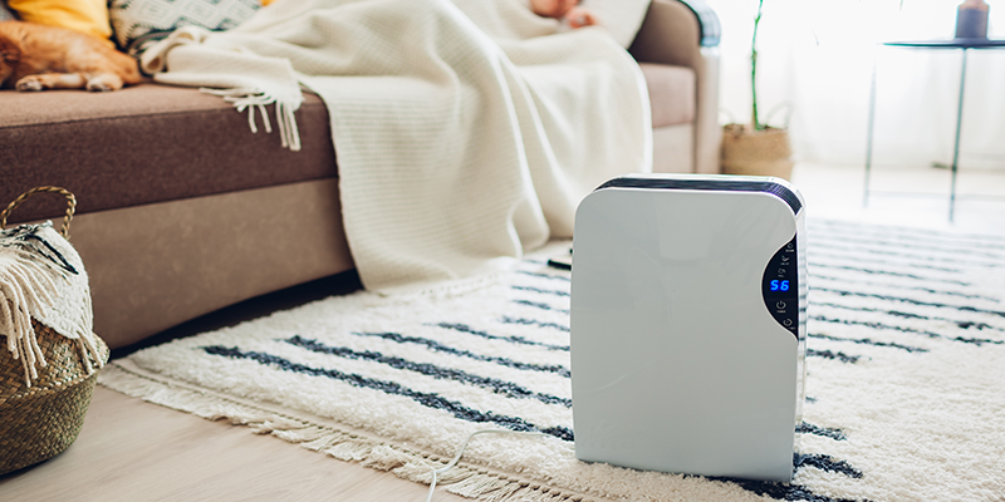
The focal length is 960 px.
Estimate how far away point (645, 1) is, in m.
3.032
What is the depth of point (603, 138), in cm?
264.8
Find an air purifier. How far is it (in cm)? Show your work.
Position in the image: (690, 325)
Edge pixels: (687, 175), (690, 473)
Apparent size = √((690 − 687)² + (473 − 175)²) = 298 px
Actual size ≈ 39.0 cm
Depth = focal length × actual size / apparent size = 960 × 39.0 / 298 = 125.6 cm
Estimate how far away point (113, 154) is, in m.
1.726
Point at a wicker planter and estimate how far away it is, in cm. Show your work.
Position in the image: (756, 151)
Edge pixels: (722, 144), (790, 158)
Apparent size = √((790 − 722)² + (158 − 144)²) = 69 px
Actual size ≈ 22.7 cm
Depth = focal length × actual size / apparent size = 960 × 22.7 / 69 = 315.8 cm
